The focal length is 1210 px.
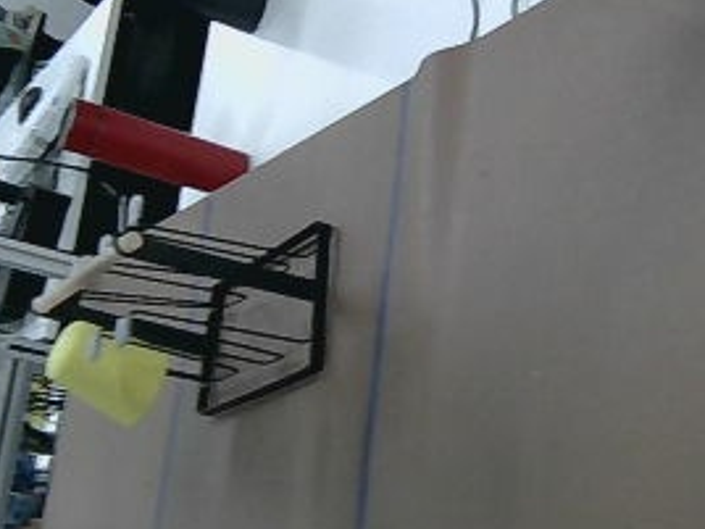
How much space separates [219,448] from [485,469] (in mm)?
426

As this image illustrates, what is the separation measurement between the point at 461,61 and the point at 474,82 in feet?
0.100

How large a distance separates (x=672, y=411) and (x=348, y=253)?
0.418 m

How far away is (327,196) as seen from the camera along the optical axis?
41.90 inches

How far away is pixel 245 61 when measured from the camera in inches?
64.45

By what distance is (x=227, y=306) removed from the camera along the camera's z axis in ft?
3.914

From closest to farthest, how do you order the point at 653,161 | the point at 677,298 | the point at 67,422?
the point at 677,298
the point at 653,161
the point at 67,422

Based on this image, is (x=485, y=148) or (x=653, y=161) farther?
(x=485, y=148)

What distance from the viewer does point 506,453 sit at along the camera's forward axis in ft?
2.453

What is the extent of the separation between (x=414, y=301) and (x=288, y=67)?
2.237 ft

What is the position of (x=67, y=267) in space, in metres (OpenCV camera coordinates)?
(-0.370, 0.003, 1.609)

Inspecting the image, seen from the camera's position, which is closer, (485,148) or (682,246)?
(682,246)

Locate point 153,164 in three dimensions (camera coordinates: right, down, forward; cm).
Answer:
(-23.8, -12.1, 147.7)

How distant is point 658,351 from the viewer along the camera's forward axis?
649mm

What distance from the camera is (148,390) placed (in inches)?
42.46

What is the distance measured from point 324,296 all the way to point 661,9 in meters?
0.405

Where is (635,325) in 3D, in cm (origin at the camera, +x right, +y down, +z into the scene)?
(15.8, 3.4, 67.0)

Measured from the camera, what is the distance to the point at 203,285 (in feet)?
4.175

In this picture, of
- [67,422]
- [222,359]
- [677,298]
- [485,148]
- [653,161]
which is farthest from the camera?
[67,422]

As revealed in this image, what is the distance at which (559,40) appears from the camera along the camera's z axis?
80.5 centimetres

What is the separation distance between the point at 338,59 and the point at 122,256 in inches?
20.04

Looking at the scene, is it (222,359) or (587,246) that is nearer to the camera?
(587,246)

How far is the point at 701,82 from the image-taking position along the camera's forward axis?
671 millimetres
